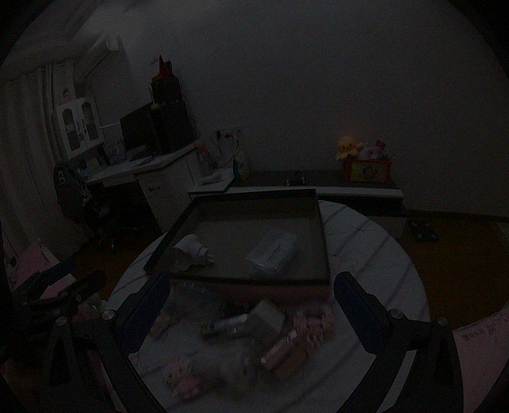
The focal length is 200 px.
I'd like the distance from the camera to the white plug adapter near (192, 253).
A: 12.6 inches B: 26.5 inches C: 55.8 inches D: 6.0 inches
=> A
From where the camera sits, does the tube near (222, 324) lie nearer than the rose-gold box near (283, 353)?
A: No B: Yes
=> A
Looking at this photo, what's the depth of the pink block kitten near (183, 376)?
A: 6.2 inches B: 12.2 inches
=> A
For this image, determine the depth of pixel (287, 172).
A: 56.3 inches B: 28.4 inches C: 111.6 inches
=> A
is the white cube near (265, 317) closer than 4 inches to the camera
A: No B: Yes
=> A
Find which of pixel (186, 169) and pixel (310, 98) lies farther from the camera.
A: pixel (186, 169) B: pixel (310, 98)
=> A
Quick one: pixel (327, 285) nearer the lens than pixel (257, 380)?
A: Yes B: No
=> B
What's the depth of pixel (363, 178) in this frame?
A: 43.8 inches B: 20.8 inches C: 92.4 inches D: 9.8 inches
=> A
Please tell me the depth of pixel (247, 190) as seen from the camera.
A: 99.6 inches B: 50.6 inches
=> B
